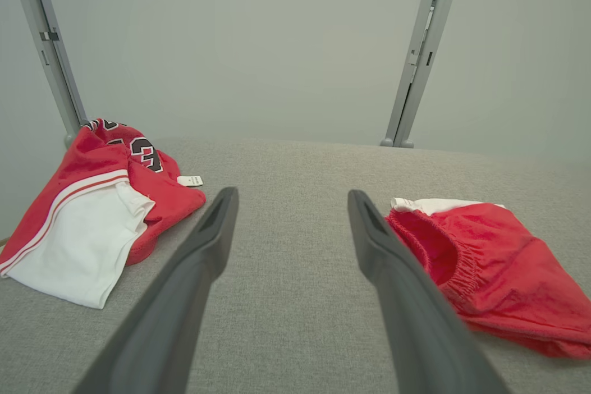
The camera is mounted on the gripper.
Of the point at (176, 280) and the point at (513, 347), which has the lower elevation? It's the point at (513, 347).
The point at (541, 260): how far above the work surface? It's 4.6cm up.
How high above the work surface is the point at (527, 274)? It's 4.8cm up.
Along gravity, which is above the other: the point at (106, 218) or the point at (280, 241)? The point at (106, 218) is higher.
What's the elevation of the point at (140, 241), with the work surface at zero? Its height is 1.9cm.
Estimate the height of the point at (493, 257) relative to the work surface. It's 6.0cm up.
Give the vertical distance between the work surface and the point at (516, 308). Its height is 3.5cm.
